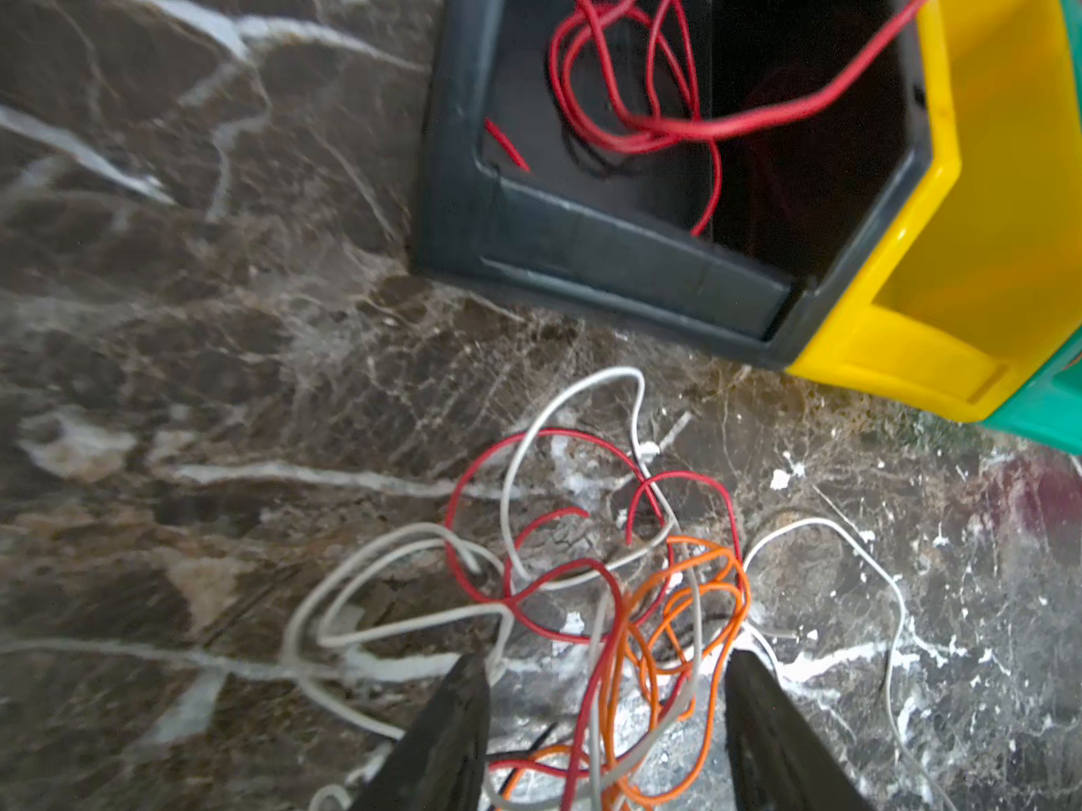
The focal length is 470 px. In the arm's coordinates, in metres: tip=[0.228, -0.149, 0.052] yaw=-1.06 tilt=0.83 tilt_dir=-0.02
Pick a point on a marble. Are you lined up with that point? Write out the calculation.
Marble: pixel (220, 396)
Spot straight below the gripper: (533, 637)
Error right in the picture ≈ -0.077 m
Error up in the picture ≈ 0.057 m
Picture right, in the arm's axes = (cos(yaw), sin(yaw)) = (cos(-1.06), sin(-1.06)) = (0.489, -0.872)
Picture up, in the arm's axes = (-sin(yaw), cos(yaw)) = (0.872, 0.489)
Move = error right · picture right + error up · picture up = -0.077 · (0.489, -0.872) + 0.057 · (0.872, 0.489) = (0.012, 0.095) m
Goal = tip + move = (0.228, -0.149) + (0.012, 0.095) = (0.240, -0.054) m
Length of the move = √(0.012² + 0.095²) = 0.096 m
Lined up (within 0.02 m)? 0.096 ≥ 0.02, so no
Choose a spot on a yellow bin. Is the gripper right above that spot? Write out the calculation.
Yellow bin: pixel (1015, 307)
Spot straight below the gripper: (533, 637)
Error right in the picture ≈ 0.190 m
Error up in the picture ≈ 0.111 m
Picture right, in the arm's axes = (cos(yaw), sin(yaw)) = (cos(-1.06), sin(-1.06)) = (0.489, -0.872)
Picture up, in the arm's axes = (-sin(yaw), cos(yaw)) = (0.872, 0.489)
Move = error right · picture right + error up · picture up = 0.190 · (0.489, -0.872) + 0.111 · (0.872, 0.489) = (0.190, -0.111) m
Goal = tip + move = (0.228, -0.149) + (0.190, -0.111) = (0.418, -0.260) m
Length of the move = √(0.190² + (-0.111)²) = 0.220 m
Lined up (within 0.02 m)? 0.220 ≥ 0.02, so no
